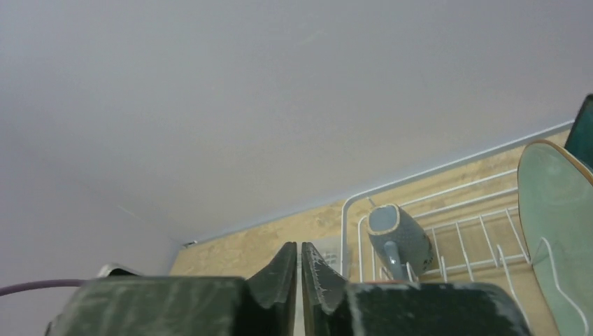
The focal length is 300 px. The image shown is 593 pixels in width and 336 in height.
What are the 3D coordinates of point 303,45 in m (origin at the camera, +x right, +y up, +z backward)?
(0.002, 0.166, -0.398)

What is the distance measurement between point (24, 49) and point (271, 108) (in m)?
0.399

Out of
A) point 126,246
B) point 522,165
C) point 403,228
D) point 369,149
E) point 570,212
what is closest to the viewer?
point 570,212

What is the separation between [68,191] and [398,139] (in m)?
0.736

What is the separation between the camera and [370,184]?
56.8 centimetres

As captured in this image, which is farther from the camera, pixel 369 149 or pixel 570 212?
pixel 369 149

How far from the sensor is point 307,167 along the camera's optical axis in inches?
22.32

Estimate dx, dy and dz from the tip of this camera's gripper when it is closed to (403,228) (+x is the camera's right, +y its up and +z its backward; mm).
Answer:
(119, -29, -200)

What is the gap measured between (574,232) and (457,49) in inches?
9.53

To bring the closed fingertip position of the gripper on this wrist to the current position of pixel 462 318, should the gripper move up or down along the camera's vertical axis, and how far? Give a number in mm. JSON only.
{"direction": "up", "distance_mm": 21}

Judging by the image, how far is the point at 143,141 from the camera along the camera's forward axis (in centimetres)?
58.2

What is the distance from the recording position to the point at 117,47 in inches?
17.45

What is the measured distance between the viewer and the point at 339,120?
18.84 inches

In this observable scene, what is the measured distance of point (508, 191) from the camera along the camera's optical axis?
15.89 inches

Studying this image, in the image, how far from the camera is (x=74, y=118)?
1.853ft

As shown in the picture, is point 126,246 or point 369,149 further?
point 126,246

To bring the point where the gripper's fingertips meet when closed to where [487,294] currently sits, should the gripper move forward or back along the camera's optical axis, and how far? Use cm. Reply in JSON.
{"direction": "back", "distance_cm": 11.4}

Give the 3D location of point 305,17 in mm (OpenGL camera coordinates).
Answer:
(4, 189, -371)

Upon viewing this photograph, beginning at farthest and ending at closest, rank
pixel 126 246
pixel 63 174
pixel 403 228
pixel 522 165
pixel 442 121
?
pixel 126 246 > pixel 63 174 > pixel 442 121 > pixel 403 228 > pixel 522 165

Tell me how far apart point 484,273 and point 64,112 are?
72.7 cm

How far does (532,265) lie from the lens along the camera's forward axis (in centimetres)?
32.7

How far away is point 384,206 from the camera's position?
0.368 m

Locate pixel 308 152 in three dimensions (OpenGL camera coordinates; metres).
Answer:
(0.012, 0.033, -0.538)

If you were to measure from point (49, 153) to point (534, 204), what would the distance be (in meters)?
0.866

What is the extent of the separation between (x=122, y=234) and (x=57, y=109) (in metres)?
0.345

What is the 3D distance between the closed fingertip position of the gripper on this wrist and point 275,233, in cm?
51.6

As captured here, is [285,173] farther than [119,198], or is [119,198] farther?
[119,198]
